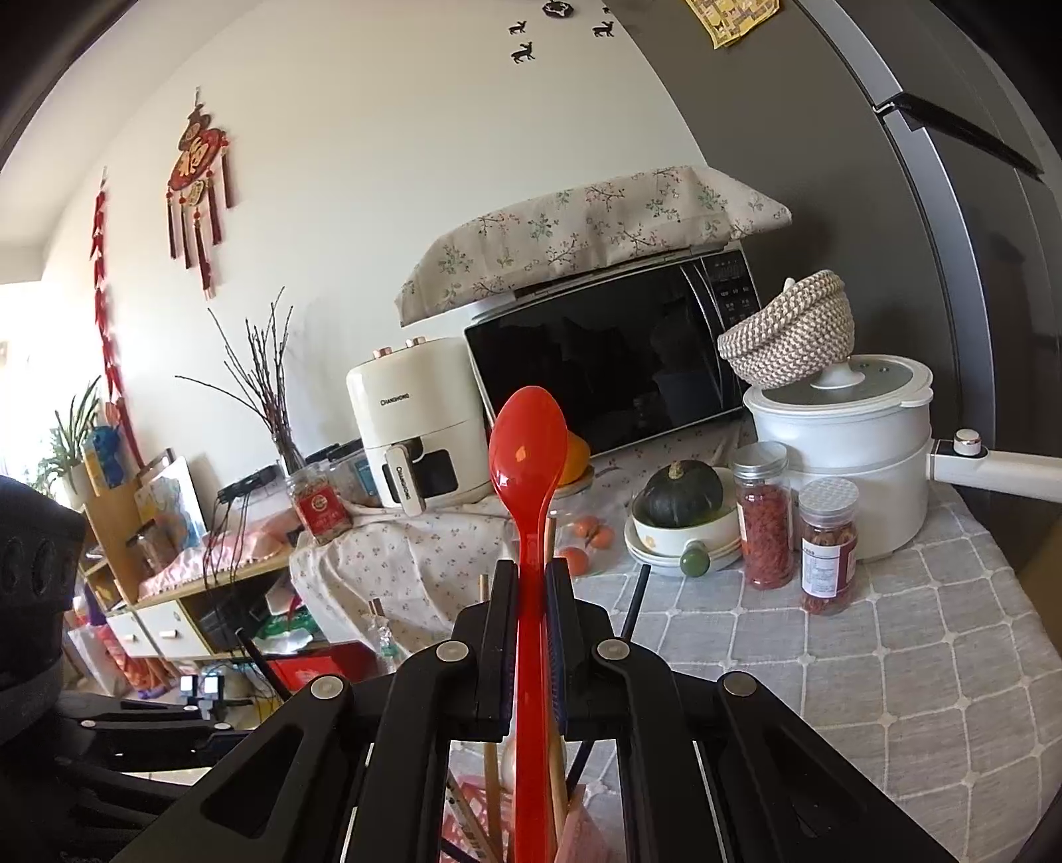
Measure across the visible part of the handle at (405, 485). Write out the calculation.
Physical span ≈ 11.5 cm
Opposite edges: (393, 445), (415, 515)
Apparent span = sqrt((415 - 393)^2 + (515 - 445)^2) = 73 px
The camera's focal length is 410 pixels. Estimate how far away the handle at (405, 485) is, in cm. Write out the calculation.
Depth = focal length * physical span / apparent span = 410 * 11.5 / 73 = 64.6 cm
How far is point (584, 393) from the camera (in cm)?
57.9
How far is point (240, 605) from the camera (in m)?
0.800
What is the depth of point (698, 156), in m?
0.706
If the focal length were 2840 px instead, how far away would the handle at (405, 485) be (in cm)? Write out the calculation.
Depth = focal length * physical span / apparent span = 2840 * 11.5 / 73 = 447.4 cm
